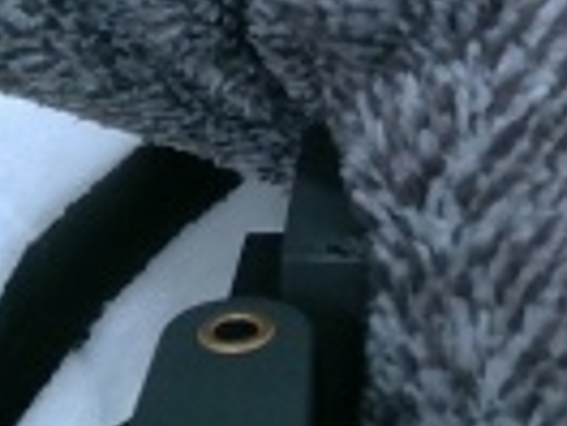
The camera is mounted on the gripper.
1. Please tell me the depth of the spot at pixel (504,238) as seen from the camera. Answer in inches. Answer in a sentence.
Relative to the camera, the spot at pixel (504,238) sits at a depth of 2.9 inches.
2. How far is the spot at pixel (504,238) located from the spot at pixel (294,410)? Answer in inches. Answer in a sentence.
The segment joining the spot at pixel (504,238) and the spot at pixel (294,410) has a length of 0.9 inches.
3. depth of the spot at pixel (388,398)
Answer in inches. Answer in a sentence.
The depth of the spot at pixel (388,398) is 2.9 inches.
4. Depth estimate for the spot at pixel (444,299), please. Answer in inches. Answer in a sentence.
The z-distance from the camera to the spot at pixel (444,299) is 2.9 inches.
